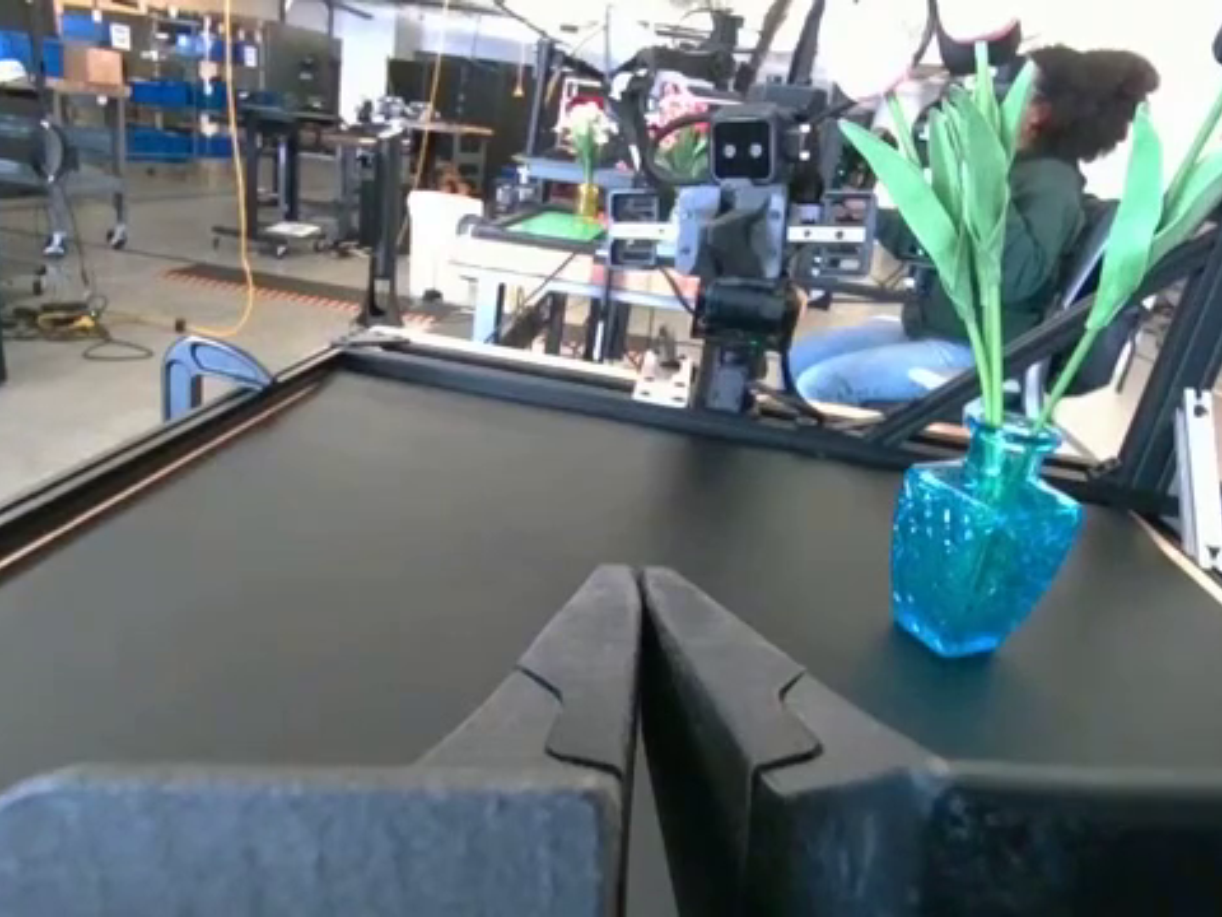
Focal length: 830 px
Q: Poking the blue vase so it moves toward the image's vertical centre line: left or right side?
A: Right
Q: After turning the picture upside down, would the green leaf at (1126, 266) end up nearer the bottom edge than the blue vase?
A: Yes
